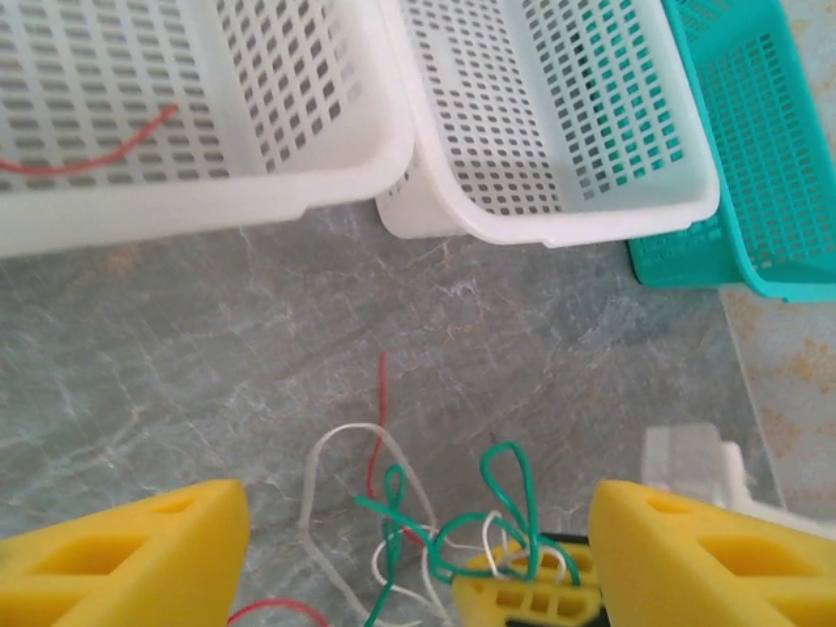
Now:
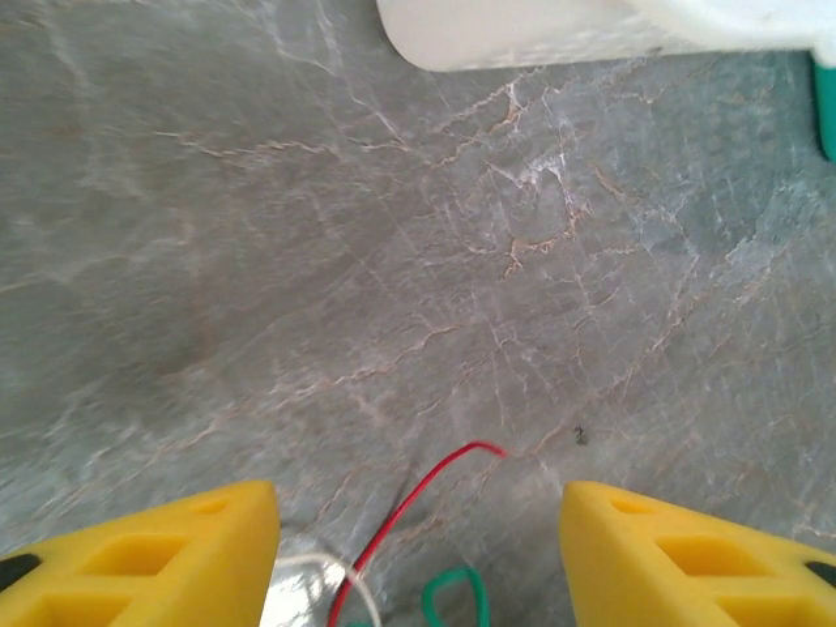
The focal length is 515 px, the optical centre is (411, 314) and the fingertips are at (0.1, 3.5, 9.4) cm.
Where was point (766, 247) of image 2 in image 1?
[606, 334]
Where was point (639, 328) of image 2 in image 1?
[525, 377]
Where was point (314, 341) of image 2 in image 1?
[346, 370]
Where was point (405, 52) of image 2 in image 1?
[390, 230]
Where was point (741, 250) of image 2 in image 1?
[589, 335]
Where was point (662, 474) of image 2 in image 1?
[547, 469]
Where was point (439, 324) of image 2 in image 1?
[409, 366]
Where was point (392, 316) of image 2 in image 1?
[384, 360]
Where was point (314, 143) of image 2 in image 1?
[346, 272]
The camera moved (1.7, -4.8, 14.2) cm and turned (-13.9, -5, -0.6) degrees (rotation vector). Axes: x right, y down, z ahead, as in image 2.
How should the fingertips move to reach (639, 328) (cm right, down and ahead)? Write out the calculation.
Same point in image 1: (525, 377)
Lens distortion: small
Without the rotation = (525, 377) rotated by (13.9, 5, 0.6) degrees = (573, 253)
Disparity in y = 253 - 328 = -75 px
Pixels from centre = 253 - 314 = -61 px
Depth = (focal length * move down - pixels from centre * move ahead) / disparity = (515 * (-4.8) - (-61) * 14.2) / (-75) = (-2472 - (-866.2)) / (-75) = -1605.8 / (-75) = 21.4 cm
Right of the camera = (x - centre x) * depth / focal length = (639 - 411) * 21.4 / 515 = 9.5 cm
Down from the camera = (y - centre y) * depth / focal length = (328 - 314) * 21.4 / 515 = 0.6 cm
From the fingertips = (right, down, depth) - fingertips = (9.5, 0.6, 21.4) - (0.1, 3.5, 9.4) = (9.4, -2.9, 12.0) cm
Would the fingertips close on that exact spot? no
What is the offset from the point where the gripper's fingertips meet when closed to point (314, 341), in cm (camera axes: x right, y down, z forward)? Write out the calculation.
Same point in image 1: (346, 370)
Lens distortion: small
Without the rotation = (346, 370) rotated by (13.9, 5, 0.6) degrees = (391, 244)
Disparity in y = 244 - 341 = -97 px
Pixels from centre = 244 - 314 = -70 px
Depth = (focal length * move down - pixels from centre * move ahead) / disparity = (515 * (-4.8) - (-70) * 14.2) / (-97) = (-2472 - (-994)) / (-97) = -1478 / (-97) = 15.2 cm
Right of the camera = (x - centre x) * depth / focal length = (314 - 411) * 15.2 / 515 = -2.9 cm
Down from the camera = (y - centre y) * depth / focal length = (341 - 314) * 15.2 / 515 = 0.8 cm
From the fingertips = (right, down, depth) - fingertips = (-2.9, 0.8, 15.2) - (0.1, 3.5, 9.4) = (-3.0, -2.7, 5.8) cm
Would the fingertips close on that exact spot? no
